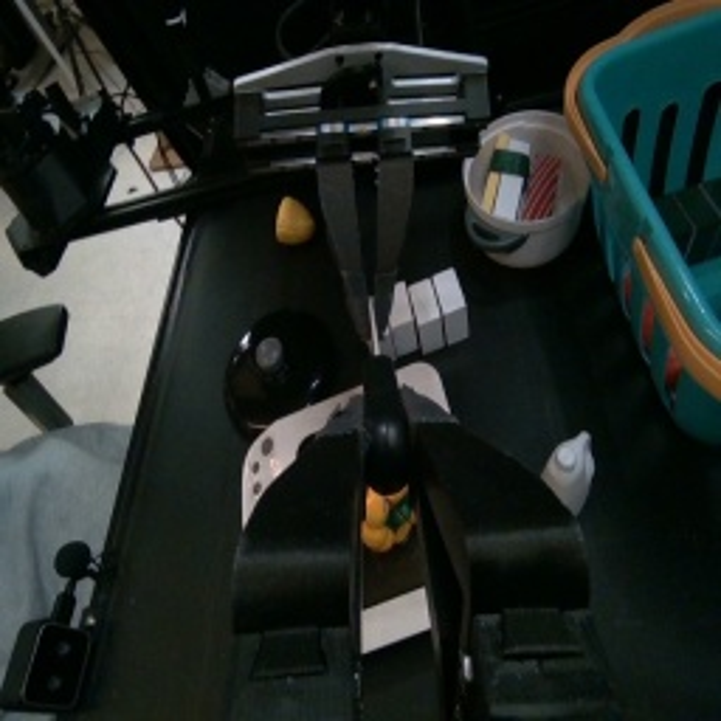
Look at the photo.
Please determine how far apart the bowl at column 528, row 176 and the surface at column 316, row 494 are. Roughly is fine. 43 cm
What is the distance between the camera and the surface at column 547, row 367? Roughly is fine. 39 cm
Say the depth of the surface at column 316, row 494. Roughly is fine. 9 cm
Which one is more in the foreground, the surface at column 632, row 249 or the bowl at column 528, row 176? the surface at column 632, row 249
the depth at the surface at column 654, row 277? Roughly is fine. 26 cm
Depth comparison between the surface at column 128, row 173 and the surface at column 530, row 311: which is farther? the surface at column 128, row 173
